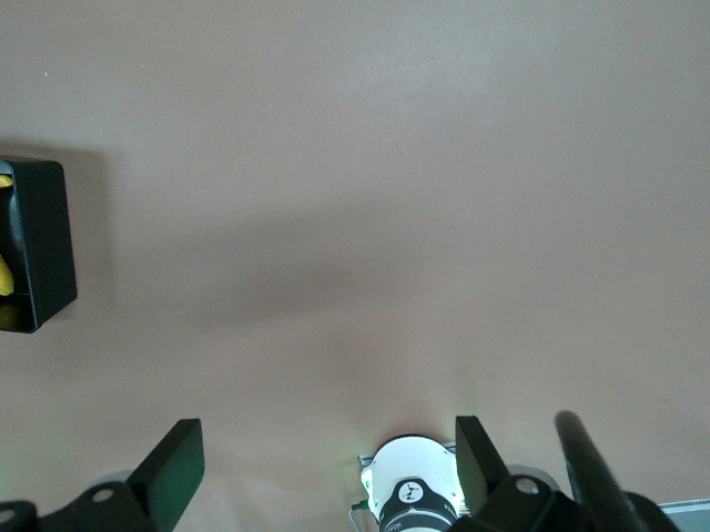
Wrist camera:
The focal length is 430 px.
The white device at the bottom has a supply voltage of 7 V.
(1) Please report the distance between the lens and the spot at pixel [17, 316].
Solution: 0.631 m
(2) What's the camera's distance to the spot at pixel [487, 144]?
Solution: 0.593 m
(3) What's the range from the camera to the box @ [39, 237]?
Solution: 0.581 m
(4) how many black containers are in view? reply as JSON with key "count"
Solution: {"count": 1}
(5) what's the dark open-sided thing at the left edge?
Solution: It's a black box or bin, partly out of frame.
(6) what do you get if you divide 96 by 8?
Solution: 96 divided by 8 is 12.
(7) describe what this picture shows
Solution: A plain, light greyish surface with a dark container holding something yellow at the left edge, and black gripper parts and a white and black device along the bottom.
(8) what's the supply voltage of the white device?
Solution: 7 V
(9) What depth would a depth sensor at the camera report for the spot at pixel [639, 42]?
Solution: 0.544 m
